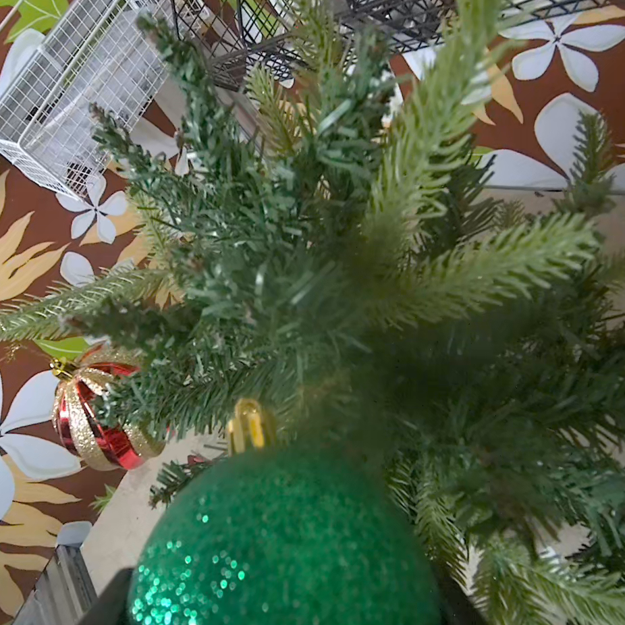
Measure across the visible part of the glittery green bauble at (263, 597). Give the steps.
Actual size ≈ 5.1 cm
Edge pixels: (129, 597), (437, 597)
Size in the image = 437 - 129 = 308 px
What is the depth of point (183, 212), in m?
0.193
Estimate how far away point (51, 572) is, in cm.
74.9
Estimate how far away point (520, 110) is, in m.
0.457
